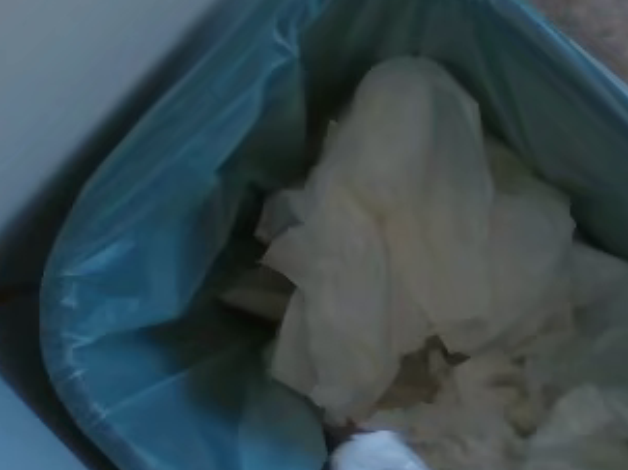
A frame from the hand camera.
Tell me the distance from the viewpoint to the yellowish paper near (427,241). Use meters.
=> Roughly 0.692 m.
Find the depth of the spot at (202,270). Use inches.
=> Roughly 23.8 in.
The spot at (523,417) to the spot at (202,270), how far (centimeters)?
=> Roughly 23.2 cm.
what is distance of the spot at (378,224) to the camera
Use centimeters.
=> Roughly 68.4 cm.
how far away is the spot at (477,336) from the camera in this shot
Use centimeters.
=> Roughly 72.8 cm.
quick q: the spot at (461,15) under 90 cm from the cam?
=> Yes.
